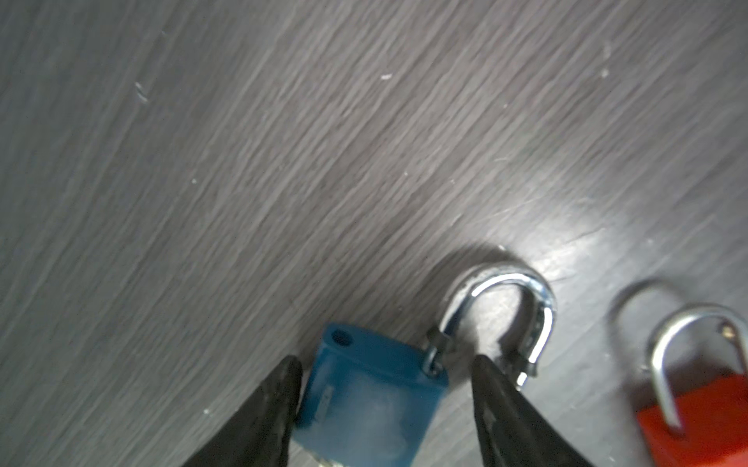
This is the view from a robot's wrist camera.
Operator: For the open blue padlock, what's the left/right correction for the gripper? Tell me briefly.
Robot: Measured left/right from the fingertips, the open blue padlock sits 0.005 m left.
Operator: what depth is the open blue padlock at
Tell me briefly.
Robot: The distance between the lens and the open blue padlock is 0.082 m.
